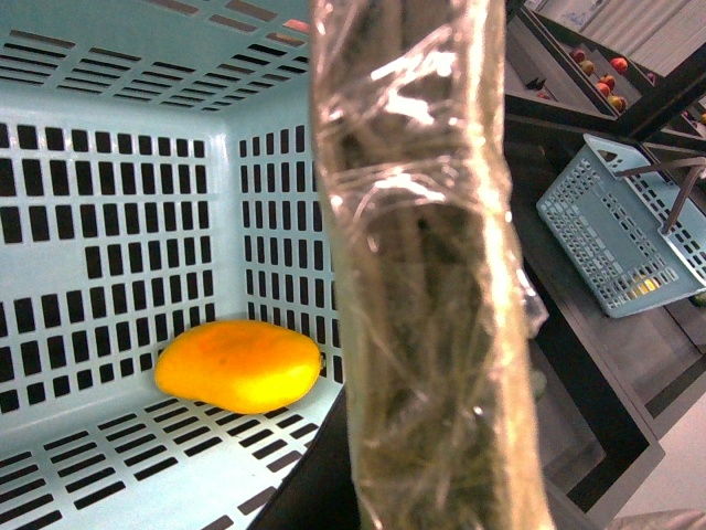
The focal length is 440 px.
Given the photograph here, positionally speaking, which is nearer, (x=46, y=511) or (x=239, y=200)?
(x=46, y=511)

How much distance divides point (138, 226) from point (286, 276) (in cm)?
10.4

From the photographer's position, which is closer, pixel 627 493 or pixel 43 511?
pixel 43 511

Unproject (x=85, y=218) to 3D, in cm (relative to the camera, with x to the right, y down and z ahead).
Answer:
(-16.7, -3.3, 27.3)

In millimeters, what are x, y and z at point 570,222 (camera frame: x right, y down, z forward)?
(495, -110, 993)

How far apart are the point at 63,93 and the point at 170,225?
0.100m

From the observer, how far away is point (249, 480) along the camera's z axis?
240 millimetres

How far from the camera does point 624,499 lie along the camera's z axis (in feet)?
1.828

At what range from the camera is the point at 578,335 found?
735mm

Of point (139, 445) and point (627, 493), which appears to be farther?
point (627, 493)

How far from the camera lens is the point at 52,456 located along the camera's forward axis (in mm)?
254

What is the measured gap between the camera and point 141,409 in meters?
0.297

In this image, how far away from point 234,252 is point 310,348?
0.329 feet

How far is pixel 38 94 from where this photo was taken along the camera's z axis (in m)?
0.243

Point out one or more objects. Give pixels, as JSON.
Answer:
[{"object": "film-wrapped brown bar", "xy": [425, 275]}]

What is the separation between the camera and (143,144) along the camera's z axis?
293mm

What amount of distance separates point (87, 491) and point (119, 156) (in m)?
0.197

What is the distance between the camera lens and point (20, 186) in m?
0.248
